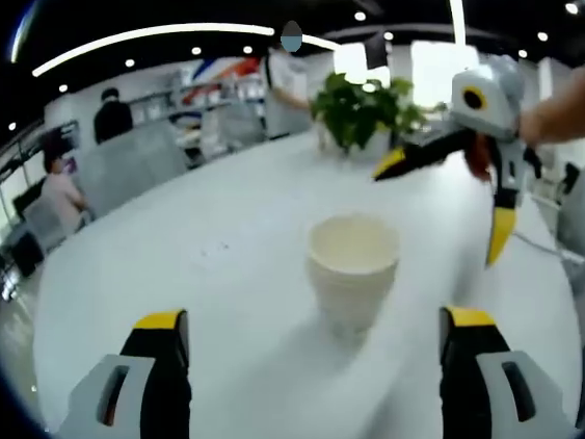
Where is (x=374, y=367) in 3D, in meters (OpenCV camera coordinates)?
(0.074, 0.139, 0.163)

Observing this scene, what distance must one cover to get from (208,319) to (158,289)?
0.376 ft

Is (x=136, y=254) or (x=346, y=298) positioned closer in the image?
(x=346, y=298)

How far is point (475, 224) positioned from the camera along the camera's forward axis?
31.7 cm

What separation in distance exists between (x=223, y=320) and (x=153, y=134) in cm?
83.7

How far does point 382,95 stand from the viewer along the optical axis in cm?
51.8

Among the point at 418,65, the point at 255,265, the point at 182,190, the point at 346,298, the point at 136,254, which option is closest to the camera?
the point at 346,298

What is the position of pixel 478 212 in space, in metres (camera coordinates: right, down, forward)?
(0.390, -0.013, 0.345)

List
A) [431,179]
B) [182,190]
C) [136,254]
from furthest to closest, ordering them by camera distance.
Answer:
[182,190] → [431,179] → [136,254]

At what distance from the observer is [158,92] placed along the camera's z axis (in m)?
3.489

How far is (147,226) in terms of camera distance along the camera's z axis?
47.0cm

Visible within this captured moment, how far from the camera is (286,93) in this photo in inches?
46.63

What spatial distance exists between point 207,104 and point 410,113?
5.098 meters

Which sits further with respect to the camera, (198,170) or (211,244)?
(198,170)

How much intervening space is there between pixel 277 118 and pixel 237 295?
1.261 meters

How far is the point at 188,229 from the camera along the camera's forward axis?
1.416ft

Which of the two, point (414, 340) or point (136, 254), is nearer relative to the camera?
point (414, 340)

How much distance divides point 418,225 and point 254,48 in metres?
6.092

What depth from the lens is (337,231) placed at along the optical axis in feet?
0.552

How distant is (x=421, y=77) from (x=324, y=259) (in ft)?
18.410

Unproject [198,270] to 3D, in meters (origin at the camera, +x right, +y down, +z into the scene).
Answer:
(-0.145, 0.079, 0.315)

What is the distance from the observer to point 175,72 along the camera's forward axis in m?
3.587

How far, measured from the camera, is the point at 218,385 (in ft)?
0.531
